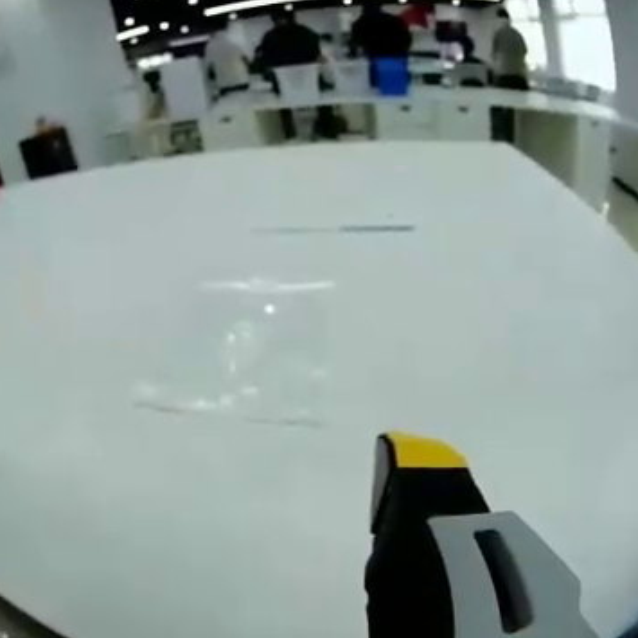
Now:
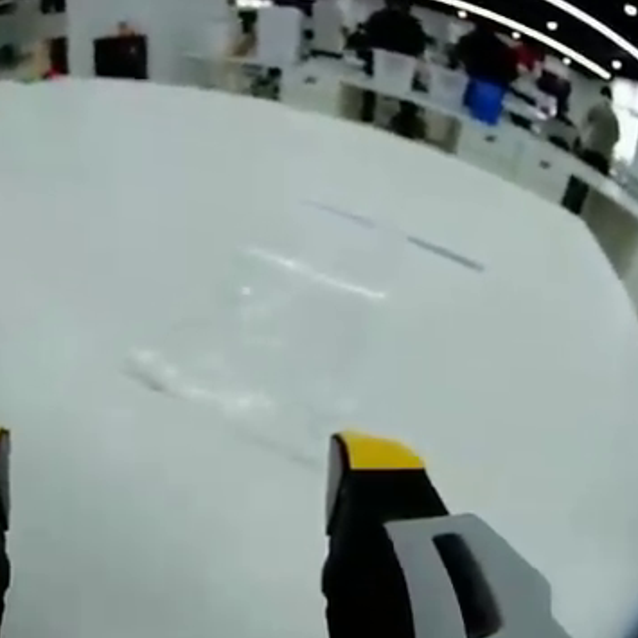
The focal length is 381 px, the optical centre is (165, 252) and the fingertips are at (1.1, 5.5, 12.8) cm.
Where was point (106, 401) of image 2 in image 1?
[127, 432]
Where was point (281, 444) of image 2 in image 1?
[282, 422]
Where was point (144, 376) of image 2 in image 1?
[149, 404]
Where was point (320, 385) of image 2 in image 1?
[300, 368]
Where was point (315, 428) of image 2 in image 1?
[306, 401]
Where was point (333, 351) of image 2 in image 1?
[302, 339]
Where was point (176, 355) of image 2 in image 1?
[171, 381]
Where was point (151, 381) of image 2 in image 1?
[157, 406]
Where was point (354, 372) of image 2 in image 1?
[326, 349]
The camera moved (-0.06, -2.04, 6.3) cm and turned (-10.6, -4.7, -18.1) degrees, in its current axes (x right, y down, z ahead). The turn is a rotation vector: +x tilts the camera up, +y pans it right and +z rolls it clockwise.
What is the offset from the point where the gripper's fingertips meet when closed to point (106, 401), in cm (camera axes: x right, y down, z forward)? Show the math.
Match in image 1: (127, 432)
Lens distortion: too large to triangulate
Depth by eye ≈ 25.2 cm
Right of the camera ≈ -4.1 cm
Down from the camera ≈ 10.5 cm
Offset = (right, down, depth) − fingertips = (-4.1, 10.5, 25.2) − (1.1, 5.5, 12.8) = (-5.2, 5.0, 12.4) cm
Between the fingers? no
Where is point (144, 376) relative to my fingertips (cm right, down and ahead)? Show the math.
Match in image 1: (149, 404)
Lens distortion: too large to triangulate
Depth by eye ≈ 27.1 cm
Right of the camera ≈ -1.5 cm
Down from the camera ≈ 9.1 cm
Offset = (right, down, depth) − fingertips = (-1.5, 9.1, 27.1) − (1.1, 5.5, 12.8) = (-2.6, 3.6, 14.3) cm
Between the fingers? no
